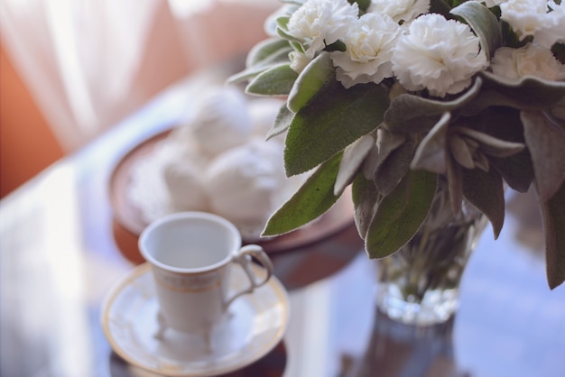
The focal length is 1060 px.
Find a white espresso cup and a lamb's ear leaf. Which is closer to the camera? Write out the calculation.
White espresso cup: pixel (197, 270), depth ~ 67.1 cm
Lamb's ear leaf: pixel (401, 214), depth ~ 59.8 cm
Depths: 59.8 < 67.1
Closer: lamb's ear leaf
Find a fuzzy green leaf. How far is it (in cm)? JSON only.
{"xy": [332, 124], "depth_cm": 58.8}
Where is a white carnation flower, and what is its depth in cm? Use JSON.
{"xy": [438, 56], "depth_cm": 55.9}
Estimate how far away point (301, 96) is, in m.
0.584
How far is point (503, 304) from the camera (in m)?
0.771
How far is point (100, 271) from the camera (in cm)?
79.4
